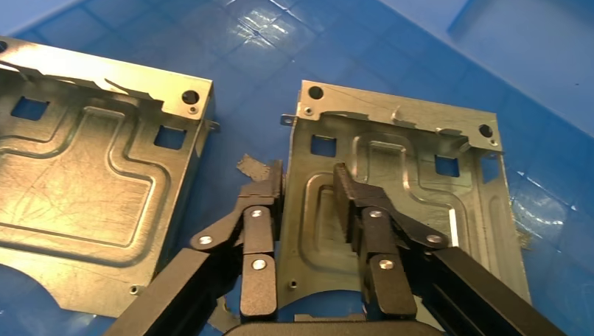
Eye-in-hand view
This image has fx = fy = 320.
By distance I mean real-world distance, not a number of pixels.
[INFO] straight-line distance the spot at pixel column 566, row 311 to the spot at pixel column 46, row 54: 32.7cm
[INFO] measured distance the spot at pixel column 183, row 194 to the spot at pixel column 155, row 297: 10.3cm
[INFO] 3D dist the spot at pixel column 217, row 30 to the spot at pixel column 441, row 298: 22.0cm
[INFO] the spot at pixel column 217, row 30 distance from viewpoint: 23.2cm
[INFO] the spot at pixel column 46, row 54 depth from viewpoint: 17.0cm
[INFO] depth at the spot at pixel column 441, row 298: 8.9cm
[INFO] viewer distance to the spot at pixel column 183, row 194: 17.4cm
[INFO] the spot at pixel column 155, row 297 z-depth: 7.6cm
